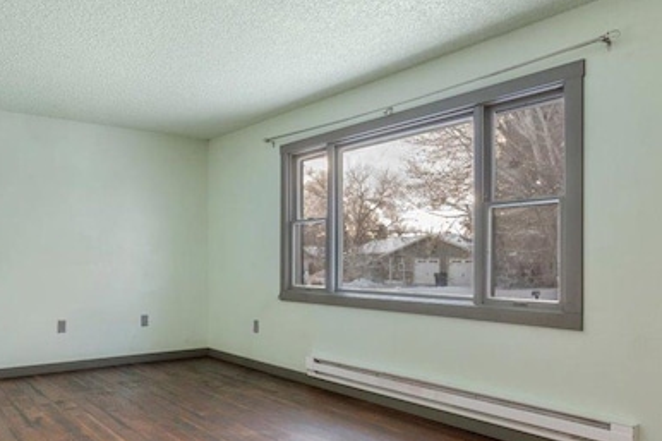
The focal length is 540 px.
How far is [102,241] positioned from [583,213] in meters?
4.28

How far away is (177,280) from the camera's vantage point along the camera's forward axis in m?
5.82

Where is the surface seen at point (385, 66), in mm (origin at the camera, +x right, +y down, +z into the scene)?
(361, -1097, 4004)

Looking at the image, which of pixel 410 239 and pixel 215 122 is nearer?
pixel 410 239

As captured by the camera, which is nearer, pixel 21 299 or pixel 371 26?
pixel 371 26

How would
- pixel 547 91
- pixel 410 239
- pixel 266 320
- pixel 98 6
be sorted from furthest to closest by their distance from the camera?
pixel 266 320 → pixel 410 239 → pixel 547 91 → pixel 98 6

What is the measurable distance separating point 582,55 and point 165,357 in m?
4.61

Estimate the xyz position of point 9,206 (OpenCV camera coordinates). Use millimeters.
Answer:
(-3022, -133, 4678)

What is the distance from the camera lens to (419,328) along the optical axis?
3.89 meters

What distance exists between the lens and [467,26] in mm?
3400

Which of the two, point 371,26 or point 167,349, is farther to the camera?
point 167,349

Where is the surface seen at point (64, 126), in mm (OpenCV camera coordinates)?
(-2670, -946, 5089)

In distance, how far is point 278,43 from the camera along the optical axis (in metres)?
3.48

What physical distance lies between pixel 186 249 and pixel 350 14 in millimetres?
3607

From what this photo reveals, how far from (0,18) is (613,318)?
3724mm

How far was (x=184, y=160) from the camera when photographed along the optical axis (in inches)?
236

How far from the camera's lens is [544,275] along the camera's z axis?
336cm

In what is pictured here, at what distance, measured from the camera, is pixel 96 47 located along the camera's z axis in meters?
3.37

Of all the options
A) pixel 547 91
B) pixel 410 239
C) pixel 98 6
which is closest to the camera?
pixel 98 6

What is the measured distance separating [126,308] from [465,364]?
351cm

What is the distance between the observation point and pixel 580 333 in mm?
3118

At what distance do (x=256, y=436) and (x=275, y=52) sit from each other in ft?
8.17

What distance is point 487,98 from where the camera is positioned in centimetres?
360
